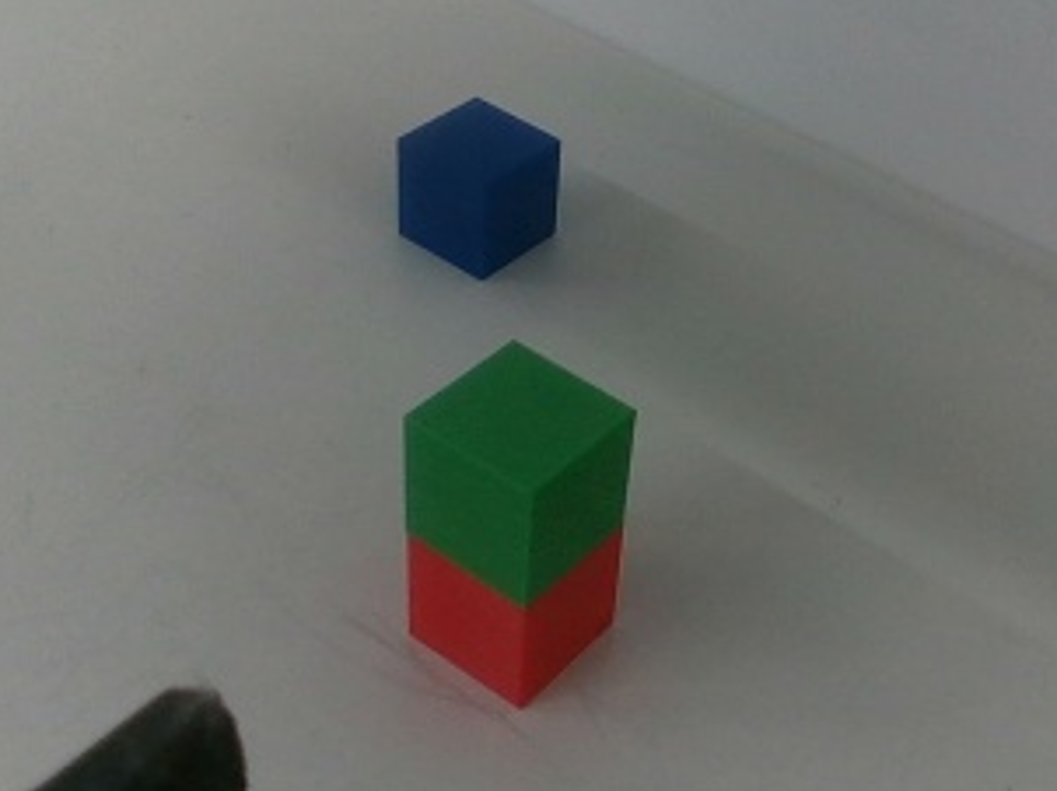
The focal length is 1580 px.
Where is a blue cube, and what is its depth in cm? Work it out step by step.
Location: (477, 152)
Opposite edges: (479, 99), (479, 278)
Apparent size = 278 - 99 = 179 px
Actual size ≈ 8.0 cm
Distance from the camera = focal length × actual size / apparent size = 1580 × 8.0 / 179 = 70.6 cm
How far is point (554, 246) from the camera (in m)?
0.721
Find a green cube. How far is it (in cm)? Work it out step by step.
Location: (523, 439)
Opposite edges: (419, 406), (613, 531)
Apparent size = √((613 - 419)² + (531 - 406)²) = 231 px
Actual size ≈ 7.5 cm
Distance from the camera = focal length × actual size / apparent size = 1580 × 7.5 / 231 = 51.3 cm
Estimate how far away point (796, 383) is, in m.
0.665
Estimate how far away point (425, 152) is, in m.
0.673
